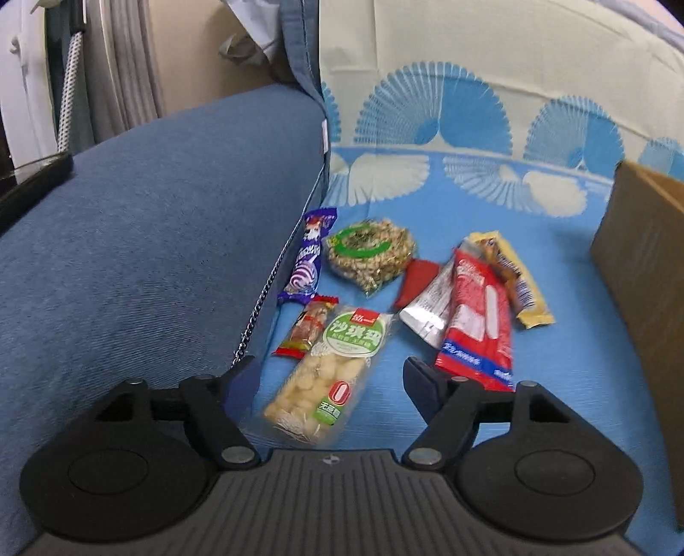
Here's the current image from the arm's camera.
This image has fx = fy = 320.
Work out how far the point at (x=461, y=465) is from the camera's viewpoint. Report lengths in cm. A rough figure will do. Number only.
5
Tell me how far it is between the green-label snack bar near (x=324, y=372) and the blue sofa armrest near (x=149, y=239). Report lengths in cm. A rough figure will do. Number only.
13
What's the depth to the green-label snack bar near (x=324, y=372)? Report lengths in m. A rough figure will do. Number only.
0.19
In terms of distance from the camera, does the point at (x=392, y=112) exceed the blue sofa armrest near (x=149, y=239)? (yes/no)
Yes.
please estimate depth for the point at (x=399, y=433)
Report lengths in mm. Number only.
181
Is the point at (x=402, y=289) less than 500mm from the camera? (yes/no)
Yes.
